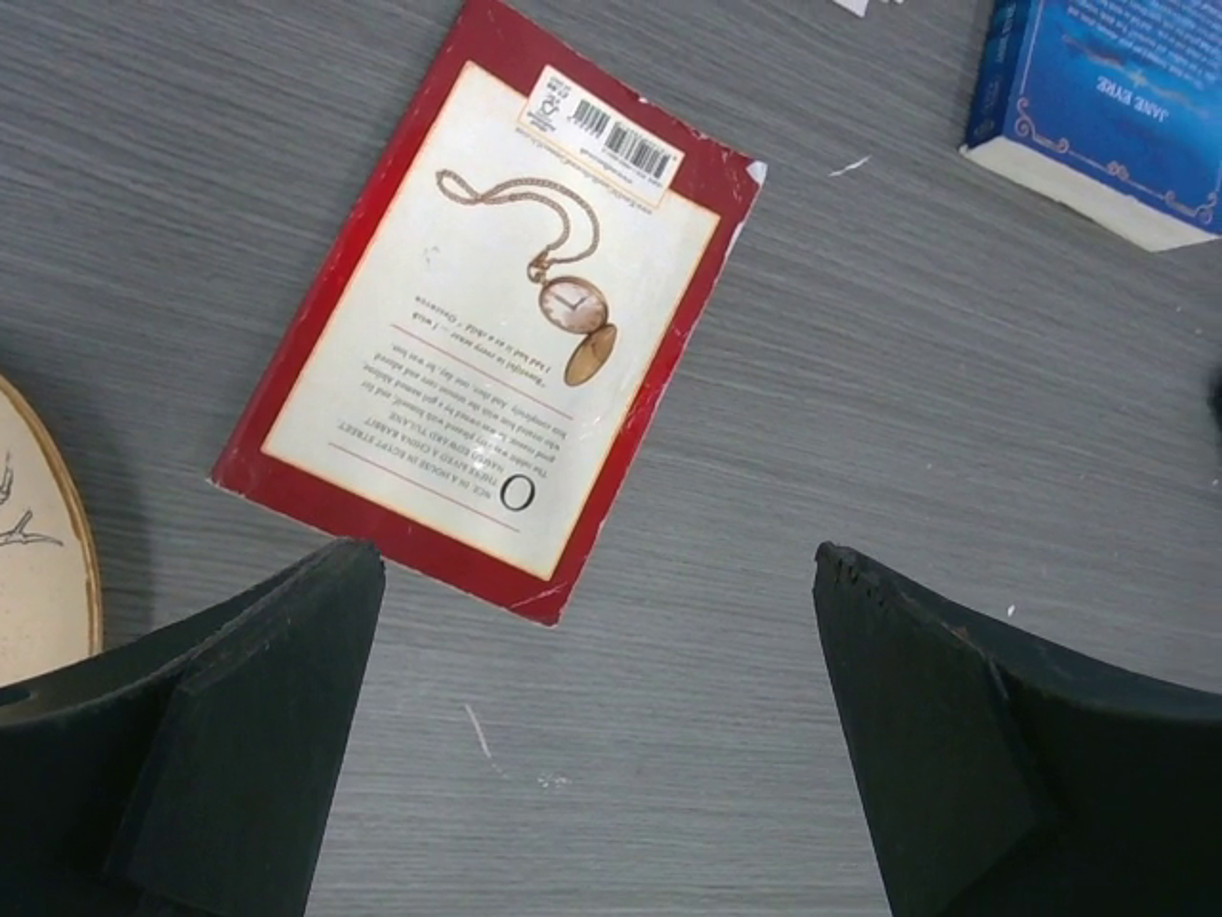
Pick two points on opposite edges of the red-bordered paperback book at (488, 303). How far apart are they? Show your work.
Real span: about 12.6 cm
Edges: (338, 233), (665, 386)
Span in the image = sqrt((665 - 338)^2 + (386 - 233)^2) = 361 px
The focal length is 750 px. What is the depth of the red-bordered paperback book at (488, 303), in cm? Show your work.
Distance = focal length * real span / span in the image = 750 * 12.6 / 361 = 26.2 cm
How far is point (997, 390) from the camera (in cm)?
37.7
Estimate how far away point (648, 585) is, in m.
0.32
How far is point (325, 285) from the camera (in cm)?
25.1
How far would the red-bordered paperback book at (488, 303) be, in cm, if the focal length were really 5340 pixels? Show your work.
Distance = focal length * real span / span in the image = 5340 * 12.6 / 361 = 186.4 cm
